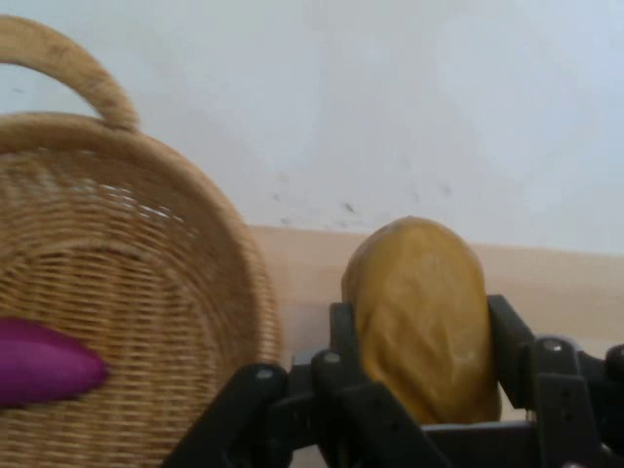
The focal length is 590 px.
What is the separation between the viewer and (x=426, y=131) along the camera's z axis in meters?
0.373

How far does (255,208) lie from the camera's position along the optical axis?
1.195 ft

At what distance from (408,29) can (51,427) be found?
32.5 cm

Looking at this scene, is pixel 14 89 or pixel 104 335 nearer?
pixel 104 335

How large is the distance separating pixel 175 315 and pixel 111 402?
0.054 m

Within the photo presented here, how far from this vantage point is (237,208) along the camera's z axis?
366mm

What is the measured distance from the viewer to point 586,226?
341 mm

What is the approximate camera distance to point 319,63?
40.0 centimetres

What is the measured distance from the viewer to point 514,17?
0.398 m

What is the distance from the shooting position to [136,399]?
30.8 centimetres

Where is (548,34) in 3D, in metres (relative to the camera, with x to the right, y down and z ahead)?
(0.155, -0.131, 0.391)

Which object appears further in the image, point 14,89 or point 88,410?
point 14,89

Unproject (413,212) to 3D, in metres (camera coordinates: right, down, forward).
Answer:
(0.061, -0.013, 0.354)

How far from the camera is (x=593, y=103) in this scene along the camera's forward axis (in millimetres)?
369

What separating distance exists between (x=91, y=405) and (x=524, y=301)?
23.7 cm

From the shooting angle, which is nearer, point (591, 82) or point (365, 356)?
point (365, 356)

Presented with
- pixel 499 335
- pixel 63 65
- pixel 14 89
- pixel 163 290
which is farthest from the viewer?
pixel 14 89

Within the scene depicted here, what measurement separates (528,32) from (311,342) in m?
0.250

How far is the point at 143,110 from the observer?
1.309 ft

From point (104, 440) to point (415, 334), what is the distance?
20.7cm

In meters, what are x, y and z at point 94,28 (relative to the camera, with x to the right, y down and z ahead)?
(-0.157, -0.148, 0.429)

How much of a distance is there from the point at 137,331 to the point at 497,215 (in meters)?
0.215

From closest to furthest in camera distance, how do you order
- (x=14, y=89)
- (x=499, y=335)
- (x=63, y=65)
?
(x=499, y=335) → (x=63, y=65) → (x=14, y=89)
